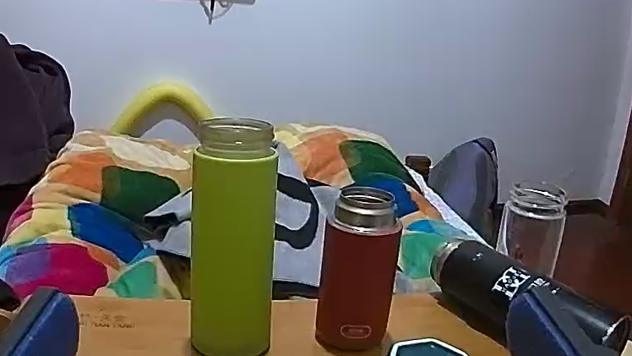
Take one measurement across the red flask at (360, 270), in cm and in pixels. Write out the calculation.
Real span ≈ 5.9 cm
Edges: (321, 266), (395, 274)
Apparent span = √((395 − 321)² + (274 − 266)²) = 74 px
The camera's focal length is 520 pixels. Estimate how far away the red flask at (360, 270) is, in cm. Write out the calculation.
Depth = focal length × real span ÷ apparent span = 520 × 5.9 ÷ 74 = 41.5 cm
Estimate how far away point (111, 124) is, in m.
1.846
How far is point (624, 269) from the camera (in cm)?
189.2
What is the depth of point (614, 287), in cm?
174.2
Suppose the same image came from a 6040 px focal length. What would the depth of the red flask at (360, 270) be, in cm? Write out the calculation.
Depth = focal length × real span ÷ apparent span = 6040 × 5.9 ÷ 74 = 481.6 cm
